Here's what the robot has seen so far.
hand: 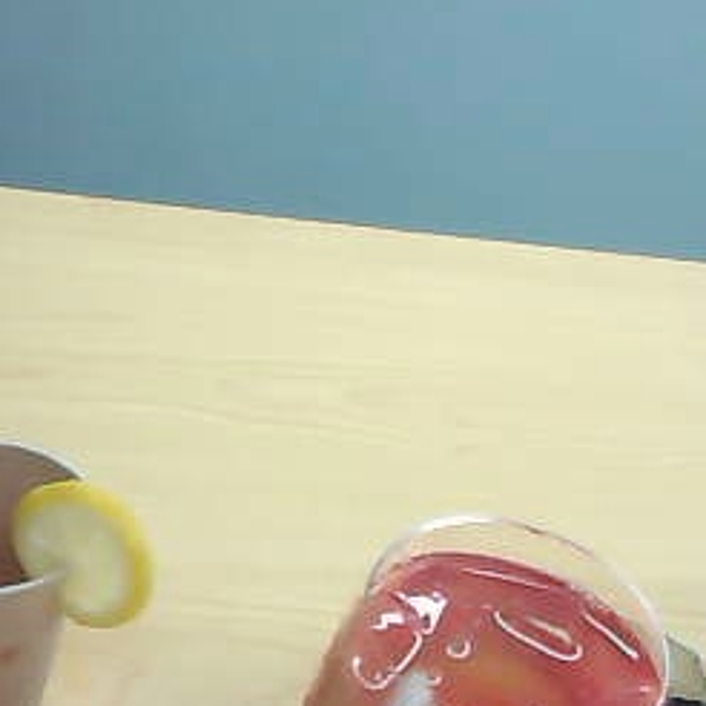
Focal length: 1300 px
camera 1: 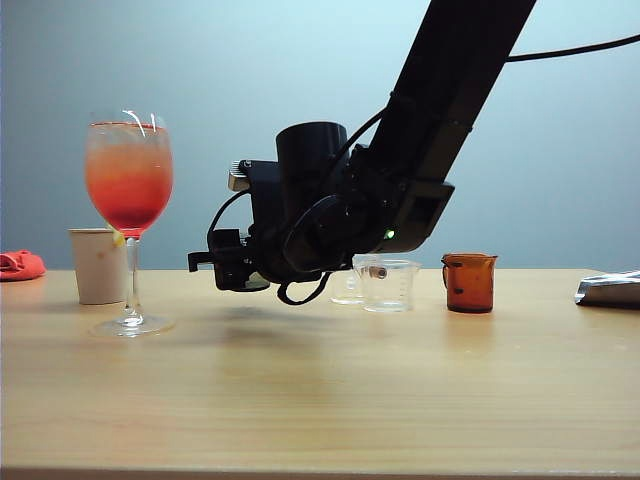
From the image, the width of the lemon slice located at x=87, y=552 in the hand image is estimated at 0.048 metres.
